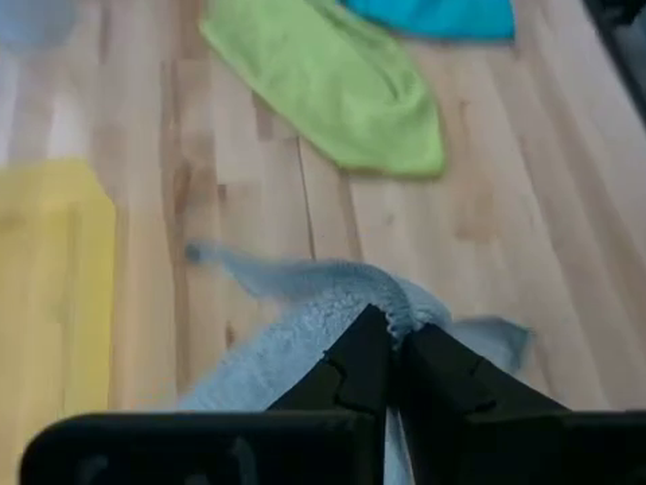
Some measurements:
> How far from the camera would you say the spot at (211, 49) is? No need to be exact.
It's 52 cm away.
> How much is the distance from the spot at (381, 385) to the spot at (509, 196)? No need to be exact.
Roughly 40 cm.
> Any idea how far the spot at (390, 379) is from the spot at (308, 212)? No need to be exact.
About 34 cm apart.
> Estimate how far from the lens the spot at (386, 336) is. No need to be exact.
That's 9 cm.
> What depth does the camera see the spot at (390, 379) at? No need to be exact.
It's 9 cm away.
